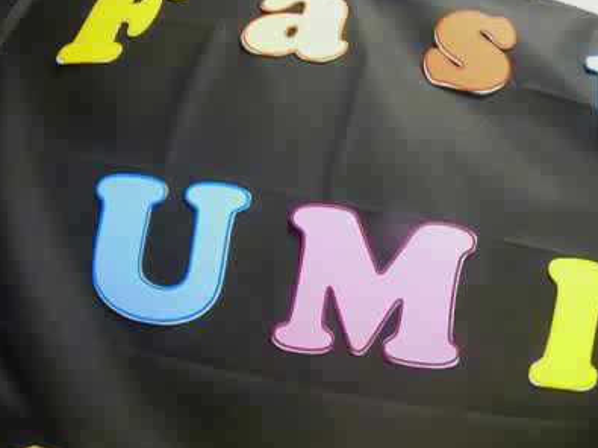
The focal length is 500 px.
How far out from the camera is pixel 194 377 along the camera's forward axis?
0.90m

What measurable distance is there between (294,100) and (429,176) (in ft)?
1.04

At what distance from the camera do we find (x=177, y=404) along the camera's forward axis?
0.89 meters

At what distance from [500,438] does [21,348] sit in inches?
40.13

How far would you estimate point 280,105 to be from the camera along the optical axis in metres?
0.97

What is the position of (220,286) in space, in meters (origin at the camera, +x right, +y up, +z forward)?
(-0.150, -0.129, 0.919)

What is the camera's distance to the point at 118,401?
2.945 feet

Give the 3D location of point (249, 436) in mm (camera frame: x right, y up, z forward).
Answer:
(-117, -451, 868)

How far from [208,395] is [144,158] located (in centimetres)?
54.0

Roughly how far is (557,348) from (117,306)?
0.88m

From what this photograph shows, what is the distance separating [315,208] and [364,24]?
1.531 feet

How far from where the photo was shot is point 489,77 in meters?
0.94

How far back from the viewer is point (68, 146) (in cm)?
99.6

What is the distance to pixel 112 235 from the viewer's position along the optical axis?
0.96m

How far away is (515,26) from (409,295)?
28.63 inches

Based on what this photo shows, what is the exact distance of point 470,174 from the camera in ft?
2.98

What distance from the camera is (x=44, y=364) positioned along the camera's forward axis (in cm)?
91.4

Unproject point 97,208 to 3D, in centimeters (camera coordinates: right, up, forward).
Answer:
(-41.9, 4.9, 96.7)
